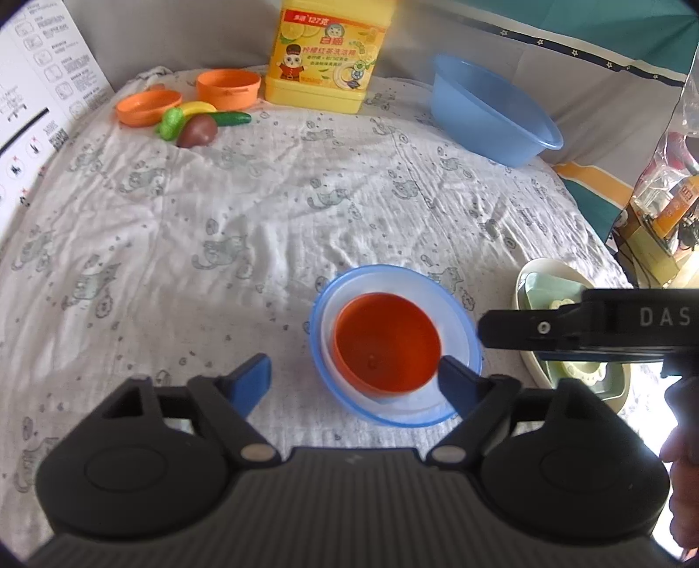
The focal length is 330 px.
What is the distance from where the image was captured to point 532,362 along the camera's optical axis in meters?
0.230

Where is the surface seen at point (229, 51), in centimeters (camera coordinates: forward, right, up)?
(44.5, -22.0, 41.2)

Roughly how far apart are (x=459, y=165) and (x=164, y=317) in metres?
0.424

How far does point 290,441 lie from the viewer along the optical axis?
6.60 inches

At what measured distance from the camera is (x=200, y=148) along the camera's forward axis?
30.7cm

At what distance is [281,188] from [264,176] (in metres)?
0.025

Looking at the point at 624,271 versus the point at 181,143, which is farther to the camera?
the point at 624,271

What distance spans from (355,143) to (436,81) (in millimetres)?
219

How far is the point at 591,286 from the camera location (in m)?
0.317

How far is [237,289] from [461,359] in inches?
6.19

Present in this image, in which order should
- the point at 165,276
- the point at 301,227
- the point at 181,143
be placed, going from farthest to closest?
the point at 181,143 → the point at 301,227 → the point at 165,276

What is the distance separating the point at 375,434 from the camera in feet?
0.599

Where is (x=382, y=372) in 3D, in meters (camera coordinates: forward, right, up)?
(0.186, 0.018, -0.054)

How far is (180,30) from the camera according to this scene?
38.7cm

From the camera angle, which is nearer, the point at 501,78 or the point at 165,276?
the point at 165,276

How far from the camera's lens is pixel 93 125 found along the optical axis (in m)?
0.294

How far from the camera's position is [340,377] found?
0.160 m

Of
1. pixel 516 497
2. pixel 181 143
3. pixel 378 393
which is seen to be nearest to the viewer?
pixel 516 497

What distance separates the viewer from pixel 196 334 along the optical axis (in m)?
0.191

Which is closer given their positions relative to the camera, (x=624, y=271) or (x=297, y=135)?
(x=297, y=135)

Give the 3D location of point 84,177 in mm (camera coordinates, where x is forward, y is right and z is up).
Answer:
(244, -285, 110)

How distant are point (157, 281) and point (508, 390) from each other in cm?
22.4

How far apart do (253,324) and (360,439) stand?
0.331 ft
